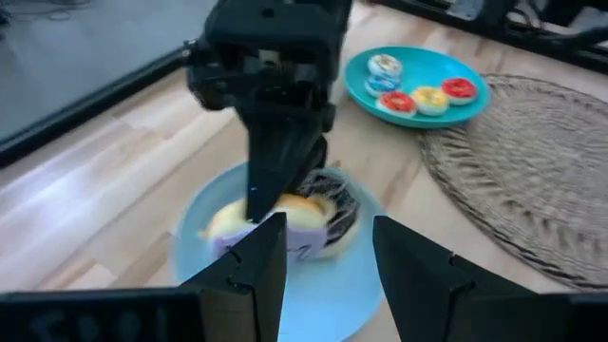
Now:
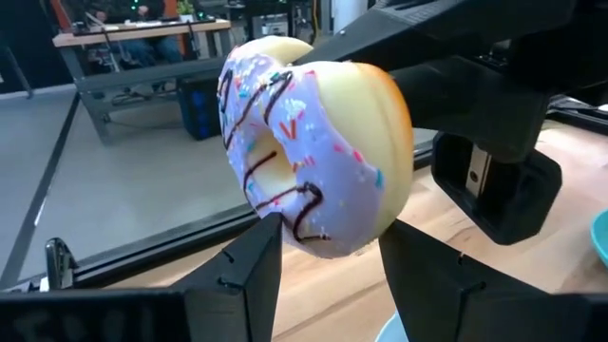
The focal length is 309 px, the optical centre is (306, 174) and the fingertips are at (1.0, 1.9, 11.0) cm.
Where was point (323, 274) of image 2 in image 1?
[137, 164]
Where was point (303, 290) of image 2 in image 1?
[123, 181]
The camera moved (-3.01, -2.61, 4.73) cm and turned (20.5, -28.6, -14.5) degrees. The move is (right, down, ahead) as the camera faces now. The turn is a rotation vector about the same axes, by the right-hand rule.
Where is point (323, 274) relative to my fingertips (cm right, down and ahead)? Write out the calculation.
Same point in image 1: (137, 164)
Lens distortion: small
With the camera's turn undone = (137, 164) rotated by (-20.5, 28.6, 14.5) degrees = (296, 253)
Disparity in x = 296 − 323 = -27 px
Pixels from centre = 296 − 306 = -10 px
Depth = (focal length × move right − pixels from centre × move ahead) / disparity = (309 × (-3.01) − (-10) × 4.73) / (-27) = (-930.09 − (-47.3)) / (-27) = -882.79 / (-27) = 32.7 cm
Right of the camera = (x − centre x) × depth / focal length = (323 − 306) × 32.7 / 309 = 1.8 cm
Down from the camera = (y − centre y) × depth / focal length = (274 − 174) × 32.7 / 309 = 10.6 cm
From the fingertips = (right, down, depth) − fingertips = (1.8, 10.6, 32.7) − (1.0, 1.9, 11.0) = (0.8, 8.7, 21.7) cm
If I closed now, would that point be between the fingertips? no
